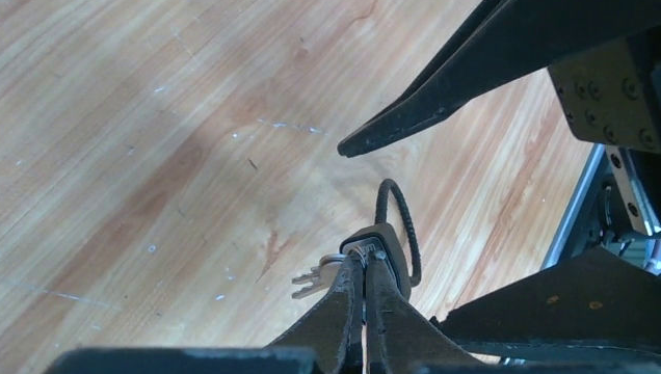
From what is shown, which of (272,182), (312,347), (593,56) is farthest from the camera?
(272,182)

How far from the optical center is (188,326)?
0.715 feet

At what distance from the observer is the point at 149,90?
0.720 feet

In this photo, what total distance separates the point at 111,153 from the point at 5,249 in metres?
0.055

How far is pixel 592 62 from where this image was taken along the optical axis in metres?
0.124

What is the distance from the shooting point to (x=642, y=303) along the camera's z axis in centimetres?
12.6

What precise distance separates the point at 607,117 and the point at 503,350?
0.268ft

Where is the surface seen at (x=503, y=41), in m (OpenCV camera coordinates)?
(0.041, -0.034, 0.104)

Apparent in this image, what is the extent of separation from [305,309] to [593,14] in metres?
0.205

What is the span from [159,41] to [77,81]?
0.136 feet

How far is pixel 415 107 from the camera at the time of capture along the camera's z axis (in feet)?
0.418

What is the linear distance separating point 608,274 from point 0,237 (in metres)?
0.229

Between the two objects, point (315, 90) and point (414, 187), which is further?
point (414, 187)

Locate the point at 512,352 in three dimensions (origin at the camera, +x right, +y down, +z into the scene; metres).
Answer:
(0.061, 0.055, 0.142)

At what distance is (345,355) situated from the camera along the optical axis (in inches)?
2.85

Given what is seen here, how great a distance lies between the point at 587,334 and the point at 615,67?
7.7cm

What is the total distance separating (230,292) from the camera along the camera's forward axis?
9.04 inches

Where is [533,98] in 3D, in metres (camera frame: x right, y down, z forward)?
(0.177, -0.077, 0.380)

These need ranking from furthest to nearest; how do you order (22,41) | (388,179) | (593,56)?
(388,179) → (22,41) → (593,56)

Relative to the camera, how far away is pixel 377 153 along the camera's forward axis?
0.939 ft

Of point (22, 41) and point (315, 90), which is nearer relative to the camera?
point (22, 41)

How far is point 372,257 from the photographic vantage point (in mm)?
142

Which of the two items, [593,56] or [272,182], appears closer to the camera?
[593,56]
